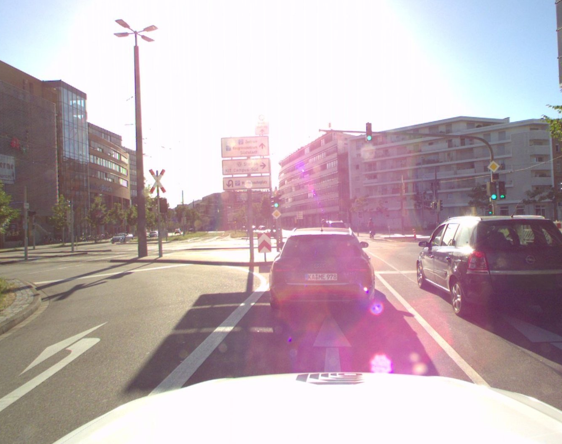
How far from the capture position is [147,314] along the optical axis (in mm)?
7575

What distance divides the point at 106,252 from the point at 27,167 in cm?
4310

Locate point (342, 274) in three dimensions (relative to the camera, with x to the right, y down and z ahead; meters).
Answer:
(1.00, 0.81, 6.33)

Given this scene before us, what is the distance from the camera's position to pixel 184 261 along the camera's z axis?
1873 cm

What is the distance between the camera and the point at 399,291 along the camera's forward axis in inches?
343

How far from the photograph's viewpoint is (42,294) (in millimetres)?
10997

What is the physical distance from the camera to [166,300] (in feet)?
29.6

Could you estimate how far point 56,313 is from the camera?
28.0ft

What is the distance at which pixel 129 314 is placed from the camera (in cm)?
787

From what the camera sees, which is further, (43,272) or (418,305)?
(43,272)

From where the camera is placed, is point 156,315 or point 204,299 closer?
point 156,315

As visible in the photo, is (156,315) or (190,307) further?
(190,307)

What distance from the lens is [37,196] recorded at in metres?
68.3

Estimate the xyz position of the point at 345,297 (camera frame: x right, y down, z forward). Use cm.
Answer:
(103, 116, 622)

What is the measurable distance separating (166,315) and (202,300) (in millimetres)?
1271

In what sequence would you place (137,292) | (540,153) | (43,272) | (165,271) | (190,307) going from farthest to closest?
(540,153), (43,272), (165,271), (137,292), (190,307)

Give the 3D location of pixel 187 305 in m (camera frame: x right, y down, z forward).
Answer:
(-1.76, 1.59, 8.17)

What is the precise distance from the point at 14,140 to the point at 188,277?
63.9 m

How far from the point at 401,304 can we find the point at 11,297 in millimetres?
8855

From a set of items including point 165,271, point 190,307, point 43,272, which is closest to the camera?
point 190,307

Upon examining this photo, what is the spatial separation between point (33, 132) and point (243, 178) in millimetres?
66669

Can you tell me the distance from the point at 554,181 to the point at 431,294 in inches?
3021

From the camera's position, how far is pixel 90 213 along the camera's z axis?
70.4 metres
